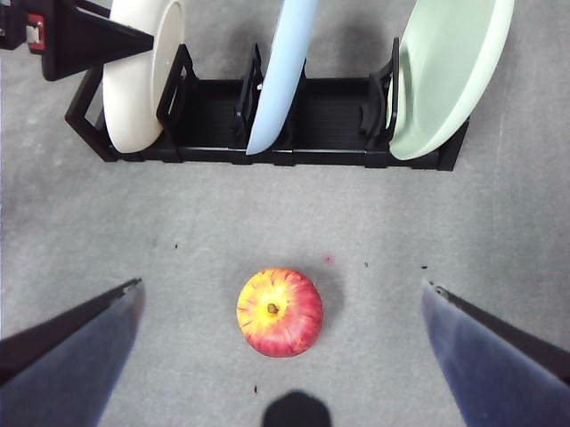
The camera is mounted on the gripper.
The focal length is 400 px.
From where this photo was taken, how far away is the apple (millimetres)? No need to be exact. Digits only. 316
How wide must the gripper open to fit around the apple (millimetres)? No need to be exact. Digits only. 68
